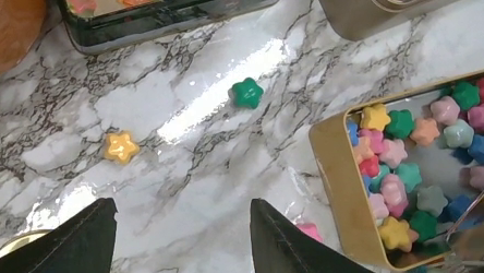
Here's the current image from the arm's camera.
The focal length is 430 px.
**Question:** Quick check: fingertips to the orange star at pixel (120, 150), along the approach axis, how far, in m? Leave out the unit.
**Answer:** 0.106

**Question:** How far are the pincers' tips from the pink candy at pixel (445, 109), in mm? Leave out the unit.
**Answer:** 287

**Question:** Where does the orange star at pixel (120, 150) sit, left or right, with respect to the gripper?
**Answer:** left

